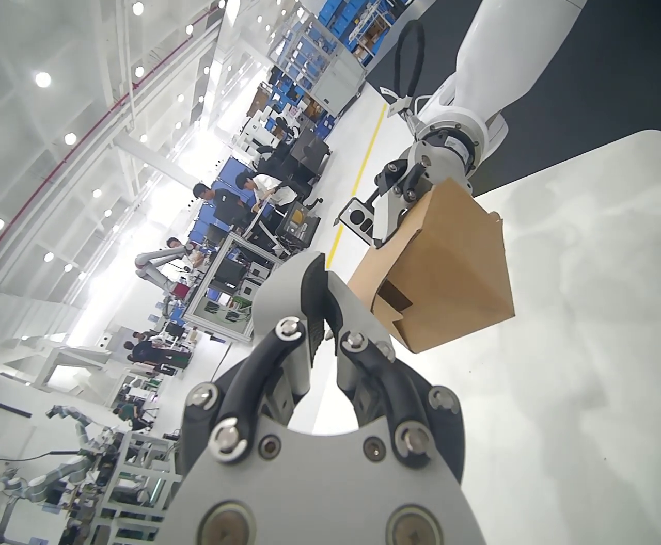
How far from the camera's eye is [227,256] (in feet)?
12.57

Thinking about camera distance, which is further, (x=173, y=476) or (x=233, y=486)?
(x=173, y=476)

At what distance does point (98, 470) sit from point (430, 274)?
4240 mm

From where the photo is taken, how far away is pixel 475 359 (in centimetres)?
35.4

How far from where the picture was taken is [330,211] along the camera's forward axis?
10.239ft

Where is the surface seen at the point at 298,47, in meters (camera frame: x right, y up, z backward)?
(-0.443, 4.273, -4.410)

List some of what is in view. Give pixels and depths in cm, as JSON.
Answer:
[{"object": "carton", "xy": [448, 274], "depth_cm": 14.9}]

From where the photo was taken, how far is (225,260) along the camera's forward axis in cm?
364.0

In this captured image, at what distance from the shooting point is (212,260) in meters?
3.20

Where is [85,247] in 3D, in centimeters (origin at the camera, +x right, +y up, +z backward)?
(-575.9, 66.1, -570.1)

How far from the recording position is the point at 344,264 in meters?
2.21

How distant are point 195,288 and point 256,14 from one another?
669.0cm

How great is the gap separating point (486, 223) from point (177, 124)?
7.44 meters

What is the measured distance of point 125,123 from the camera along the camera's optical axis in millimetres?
4494

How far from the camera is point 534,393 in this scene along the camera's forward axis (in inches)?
10.92

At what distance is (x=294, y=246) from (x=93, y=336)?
6.19 meters

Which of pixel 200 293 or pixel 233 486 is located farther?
pixel 200 293

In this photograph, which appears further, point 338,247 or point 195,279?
point 195,279
